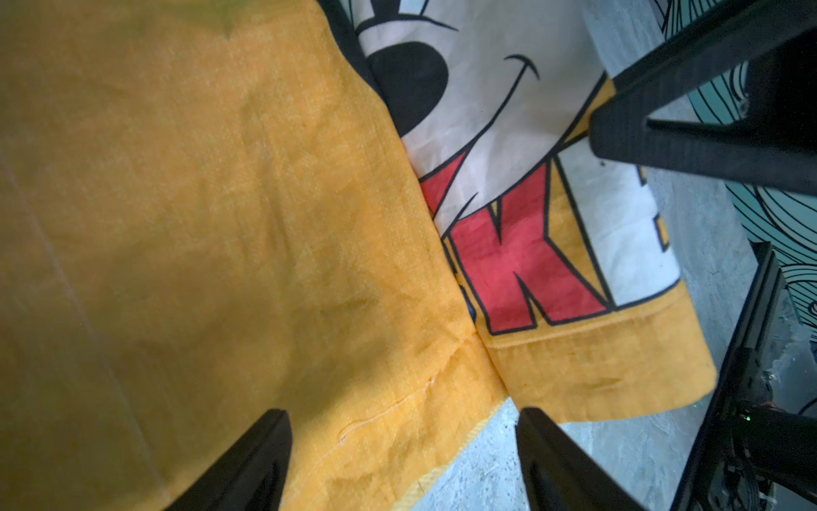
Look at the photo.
Operator question: how far should I jog the arm left/right and up/down to center on the yellow fabric at [225, 272]? Measure in centimetres. left: 7.7, up: 2.7
image from the wrist: is it up or down to get on the cloth at [492, 82] up
quick check: the cloth at [492, 82] left or right of the tool tip right
